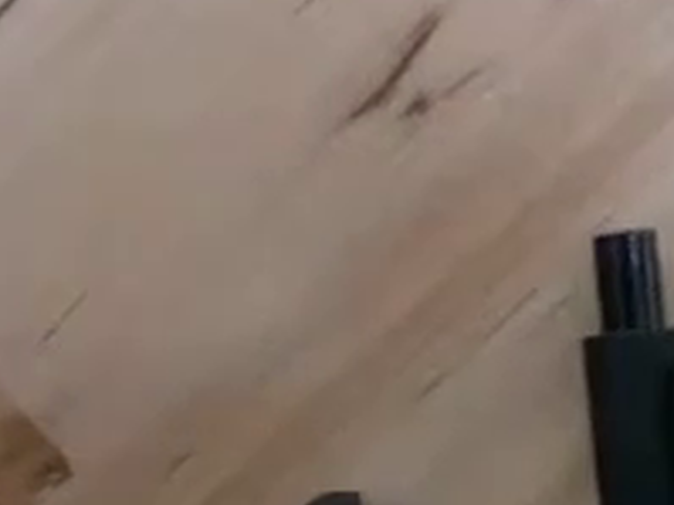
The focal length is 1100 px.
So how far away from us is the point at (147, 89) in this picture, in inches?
4.4 inches
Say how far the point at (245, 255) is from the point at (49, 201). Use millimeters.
20 millimeters
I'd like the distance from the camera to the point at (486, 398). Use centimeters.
10.8 centimeters
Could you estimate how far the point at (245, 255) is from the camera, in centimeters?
11.1 centimeters
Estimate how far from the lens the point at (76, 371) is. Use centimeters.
11.2 centimeters
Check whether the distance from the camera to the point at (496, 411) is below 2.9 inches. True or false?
false
